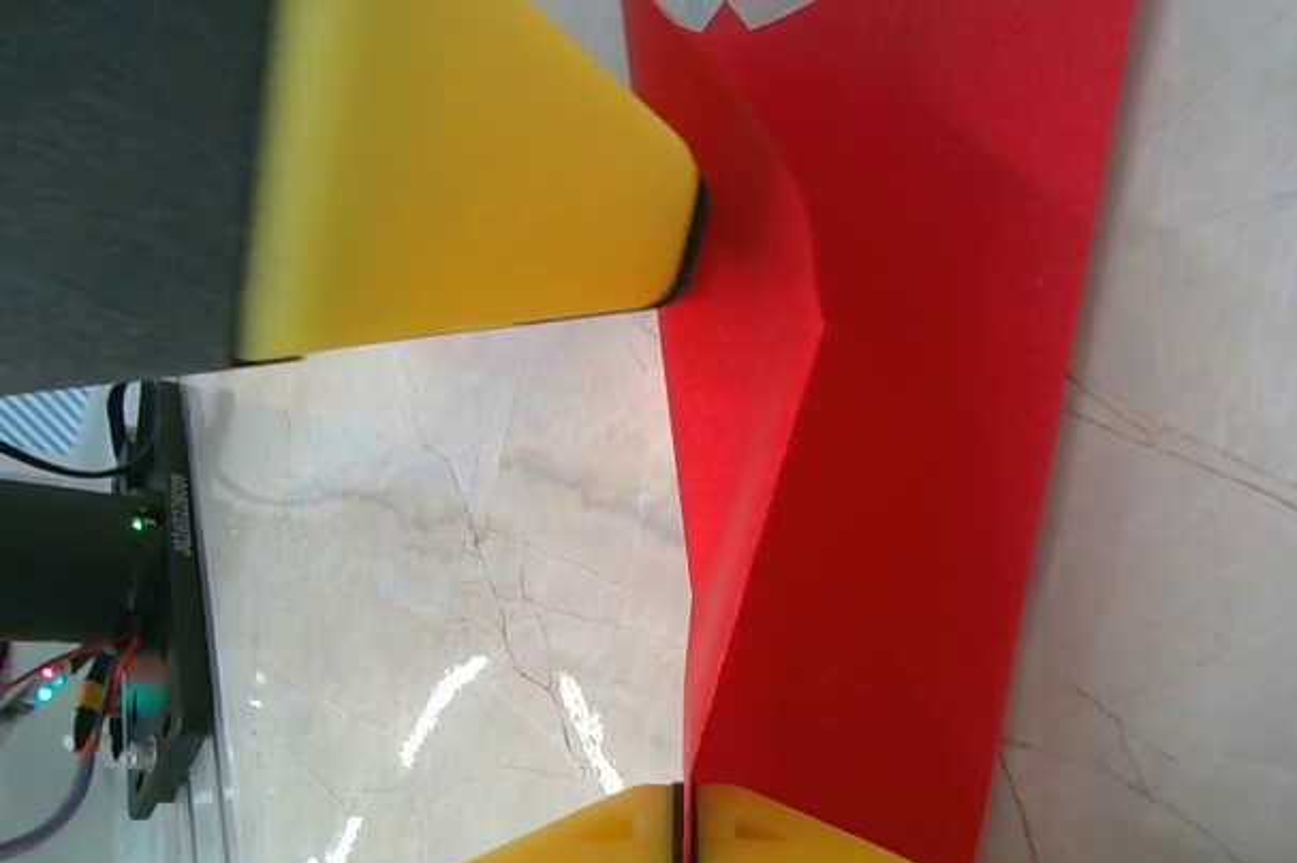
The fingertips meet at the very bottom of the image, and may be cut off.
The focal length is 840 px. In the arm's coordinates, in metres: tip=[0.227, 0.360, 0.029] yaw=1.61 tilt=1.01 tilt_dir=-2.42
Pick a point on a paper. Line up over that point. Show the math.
Paper: at (922, 428)
Going straight down, the gripper lands at: (795, 819)
Gap right in the picture ≈ 0.025 m
Gap up in the picture ≈ 0.045 m
Picture right, in the arm's axes = (cos(yaw), sin(yaw)) = (cos(1.61), sin(1.61)) = (-0.039, 0.999)
Picture up, in the arm's axes = (-sin(yaw), cos(yaw)) = (-0.999, -0.039)
Move = gap right × picture right + gap up × picture up = 0.025 × (-0.039, 0.999) + 0.045 × (-0.999, -0.039) = (-0.046, 0.023) m
Goal = tip + move = (0.227, 0.360) + (-0.046, 0.023) = (0.181, 0.383) m
Distance to move = √((-0.046)² + 0.023²) = 0.051 m
Already lined up (within 0.02 m)? 0.051 ≥ 0.02, so no
